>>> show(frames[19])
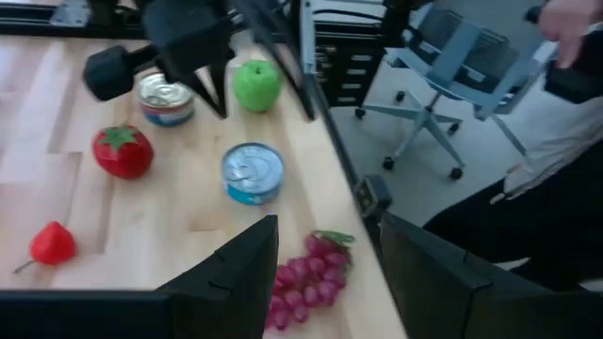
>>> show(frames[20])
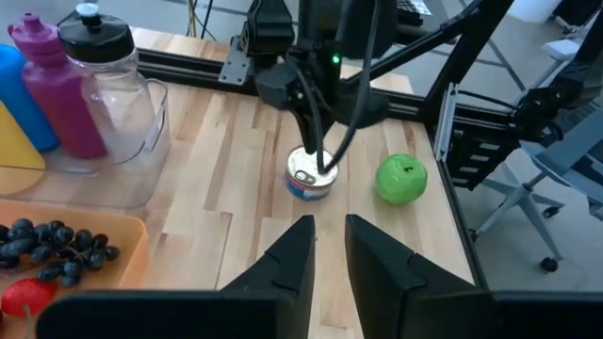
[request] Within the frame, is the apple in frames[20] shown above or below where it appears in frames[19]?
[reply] below
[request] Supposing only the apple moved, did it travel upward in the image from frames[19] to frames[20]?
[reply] no
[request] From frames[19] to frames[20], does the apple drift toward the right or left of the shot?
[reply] right
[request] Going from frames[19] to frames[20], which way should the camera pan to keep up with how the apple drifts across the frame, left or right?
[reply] right
